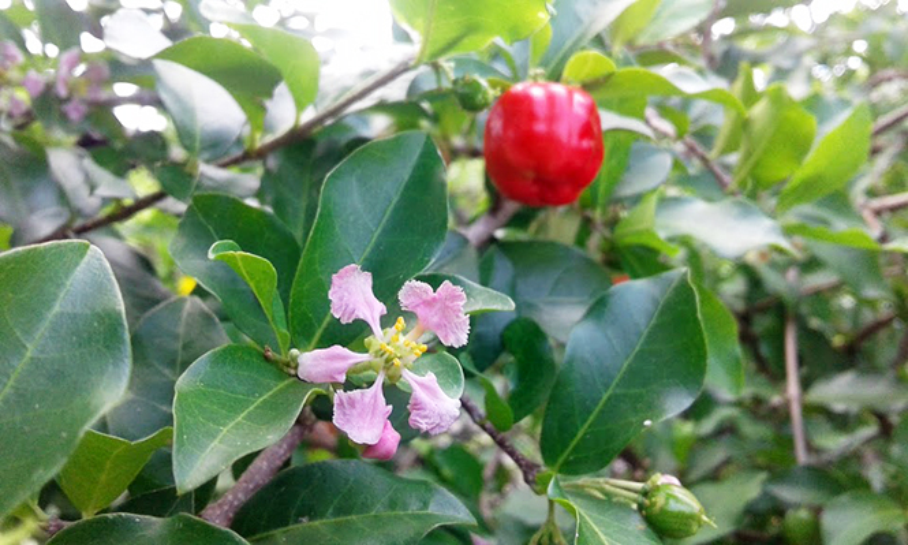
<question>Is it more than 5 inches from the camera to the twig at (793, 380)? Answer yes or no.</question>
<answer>Yes.</answer>
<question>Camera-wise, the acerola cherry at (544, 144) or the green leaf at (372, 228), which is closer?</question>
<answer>green leaf</answer>
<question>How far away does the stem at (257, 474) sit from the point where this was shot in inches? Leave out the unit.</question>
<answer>5.9</answer>
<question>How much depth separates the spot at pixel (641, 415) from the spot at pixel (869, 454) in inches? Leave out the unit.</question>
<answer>4.9</answer>
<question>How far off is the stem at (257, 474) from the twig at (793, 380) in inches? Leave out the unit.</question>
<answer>6.5</answer>
